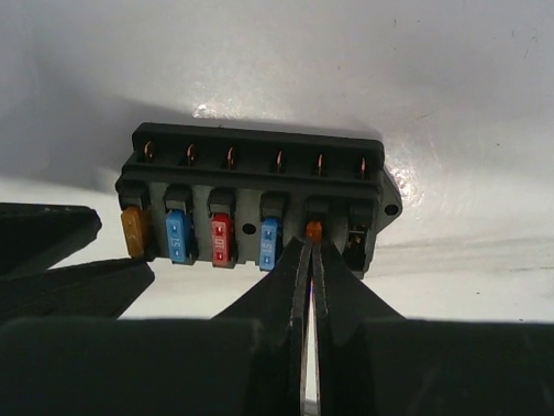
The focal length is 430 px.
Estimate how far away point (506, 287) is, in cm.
19.9
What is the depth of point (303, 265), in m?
0.112
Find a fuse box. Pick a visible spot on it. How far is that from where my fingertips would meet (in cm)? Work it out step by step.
Where the fingertips would meet: pixel (303, 246), depth ≈ 14.9 cm
Fuse box: pixel (220, 196), depth ≈ 14.8 cm
Ahead = object depth - fingertip depth = 14.8 - 14.9 = -0.1 cm
Right of the fingertips ≈ -2.8 cm
Down from the fingertips ≈ -1.7 cm
Straight-line distance = √(ahead² + right² + down²) = √((-0.1)² + (-2.8)² + (-1.7)²) = 3.3 cm
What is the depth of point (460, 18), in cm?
13.7
